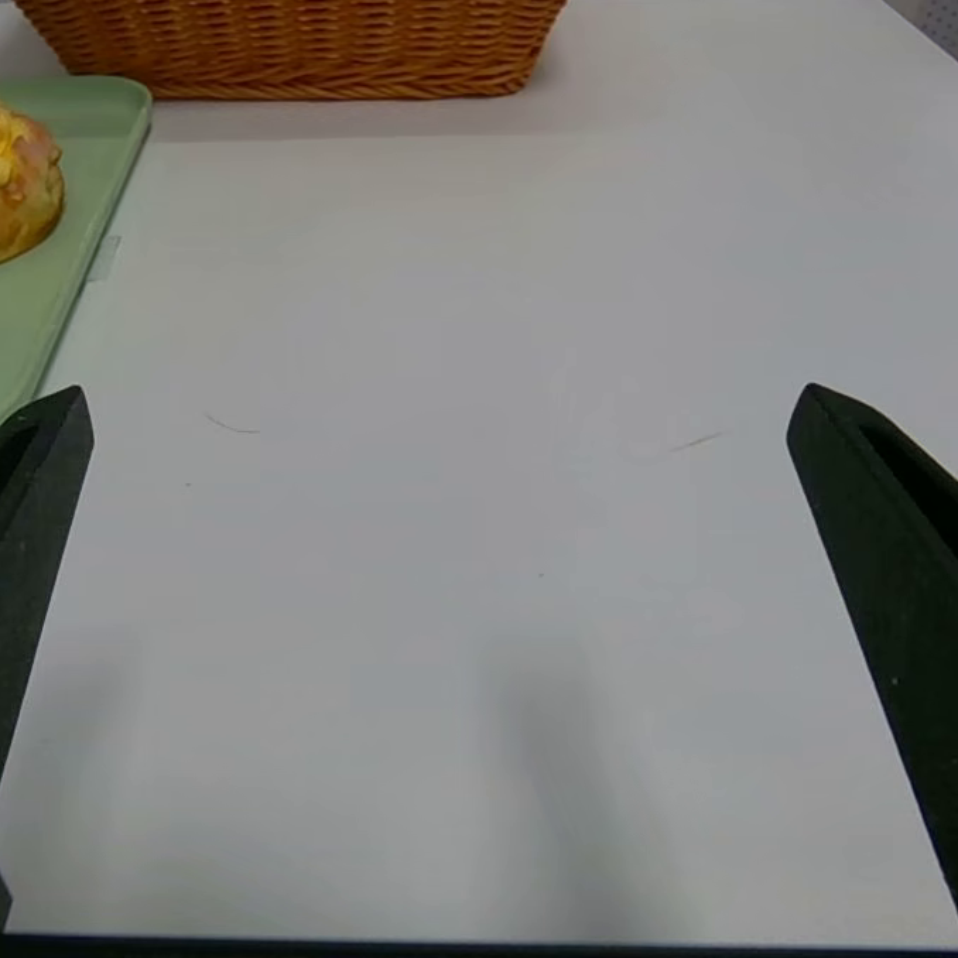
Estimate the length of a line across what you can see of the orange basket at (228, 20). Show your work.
Real size ≈ 23.8 cm
Opposite edges: (28, 19), (554, 19)
Apparent size = 554 - 28 = 526 px
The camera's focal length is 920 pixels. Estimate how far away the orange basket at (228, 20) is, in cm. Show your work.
Depth = focal length * real size / apparent size = 920 * 23.8 / 526 = 41.6 cm
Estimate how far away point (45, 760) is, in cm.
18.7
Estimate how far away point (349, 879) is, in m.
0.168
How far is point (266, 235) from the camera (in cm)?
34.8
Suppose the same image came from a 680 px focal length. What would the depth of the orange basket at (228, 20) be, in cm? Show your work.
Depth = focal length * real size / apparent size = 680 * 23.8 / 526 = 30.8 cm
